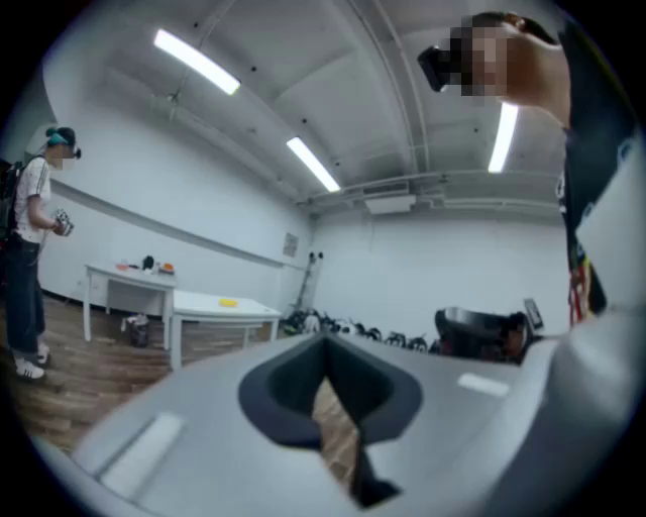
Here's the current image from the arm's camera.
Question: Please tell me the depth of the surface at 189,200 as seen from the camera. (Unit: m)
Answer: ~1.90 m

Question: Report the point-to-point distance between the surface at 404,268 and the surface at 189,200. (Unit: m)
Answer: ~4.16 m

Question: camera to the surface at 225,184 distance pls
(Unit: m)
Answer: ~2.38 m

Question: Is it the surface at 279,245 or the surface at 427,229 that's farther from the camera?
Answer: the surface at 279,245

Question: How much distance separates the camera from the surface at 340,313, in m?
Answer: ~3.48 m

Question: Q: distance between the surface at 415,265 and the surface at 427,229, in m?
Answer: ~0.82 m

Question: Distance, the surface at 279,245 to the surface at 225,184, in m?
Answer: ~1.77 m

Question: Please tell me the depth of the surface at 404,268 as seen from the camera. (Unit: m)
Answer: ~2.97 m

